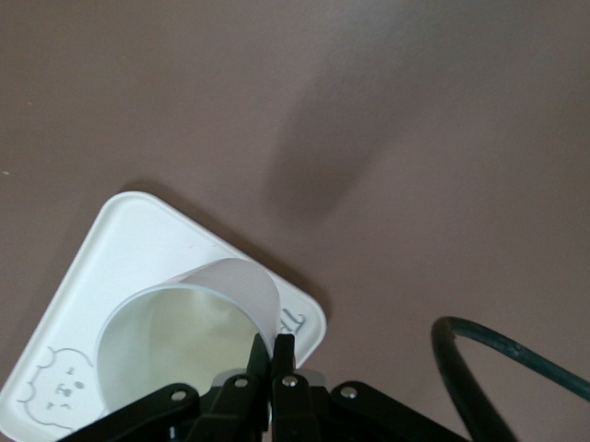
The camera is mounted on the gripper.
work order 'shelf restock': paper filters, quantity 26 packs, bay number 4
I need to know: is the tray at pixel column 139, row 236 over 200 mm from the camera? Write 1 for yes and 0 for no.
1

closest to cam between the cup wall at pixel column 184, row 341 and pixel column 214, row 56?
Closer: the cup wall at pixel column 184, row 341

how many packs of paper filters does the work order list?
the work order lists 26 packs of paper filters.

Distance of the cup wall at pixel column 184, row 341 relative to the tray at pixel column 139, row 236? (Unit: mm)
Roughly 139 mm.

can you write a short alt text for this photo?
black gripper at a white cup on a white tray

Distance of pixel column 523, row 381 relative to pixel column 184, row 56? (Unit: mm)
Looks like 417 mm.

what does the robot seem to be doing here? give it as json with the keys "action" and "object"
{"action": "gripping", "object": "white cup"}

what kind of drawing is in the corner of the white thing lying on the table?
a simple cartoon animal face

